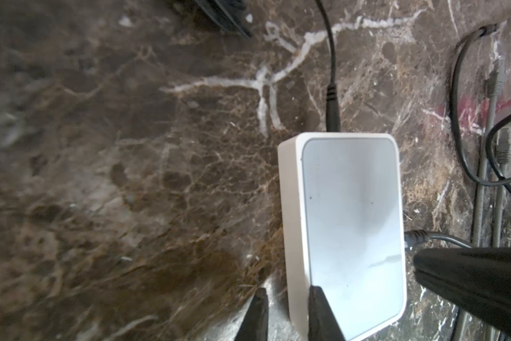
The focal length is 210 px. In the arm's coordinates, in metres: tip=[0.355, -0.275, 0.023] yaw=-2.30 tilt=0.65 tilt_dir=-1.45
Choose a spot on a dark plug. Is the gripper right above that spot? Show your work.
Dark plug: at (415, 236)
Going straight down, the gripper lands at: (270, 283)
Error right in the image ≈ 0.128 m
Error up in the image ≈ 0.008 m
Image right, in the arm's axes = (cos(yaw), sin(yaw)) = (cos(-2.30), sin(-2.30)) = (-0.666, -0.746)
Image up, in the arm's axes = (-sin(yaw), cos(yaw)) = (0.746, -0.666)
Move = error right × image right + error up × image up = 0.128 × (-0.666, -0.746) + 0.008 × (0.746, -0.666) = (-0.079, -0.101) m
Goal = tip + move = (0.355, -0.275) + (-0.079, -0.101) = (0.276, -0.376) m
Distance to move = √((-0.079)² + (-0.101)²) = 0.128 m
Lined up (within 0.02 m)? 0.128 ≥ 0.02, so no
